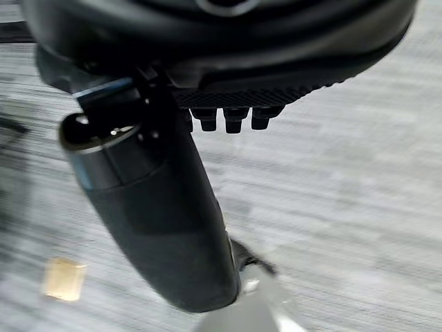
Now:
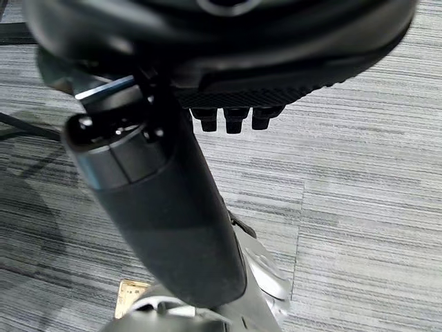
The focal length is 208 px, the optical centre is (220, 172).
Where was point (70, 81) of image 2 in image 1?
on the gripper
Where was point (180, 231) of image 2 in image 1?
on the gripper
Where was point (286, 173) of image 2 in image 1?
[208, 167]
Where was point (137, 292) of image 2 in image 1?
[63, 269]
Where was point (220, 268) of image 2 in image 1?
on the gripper
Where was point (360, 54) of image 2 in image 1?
on the gripper
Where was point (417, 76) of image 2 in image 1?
hidden
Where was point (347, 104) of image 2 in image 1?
hidden
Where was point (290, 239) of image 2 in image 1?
hidden
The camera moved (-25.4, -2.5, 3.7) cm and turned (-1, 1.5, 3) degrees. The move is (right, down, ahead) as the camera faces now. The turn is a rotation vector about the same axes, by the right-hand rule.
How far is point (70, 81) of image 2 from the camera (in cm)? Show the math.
In image 1: it moves with the camera, so can't triangulate
Estimated depth ≈ 5.3 cm
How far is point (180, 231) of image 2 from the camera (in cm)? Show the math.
In image 1: it moves with the camera, so can't triangulate
Estimated depth ≈ 6.7 cm
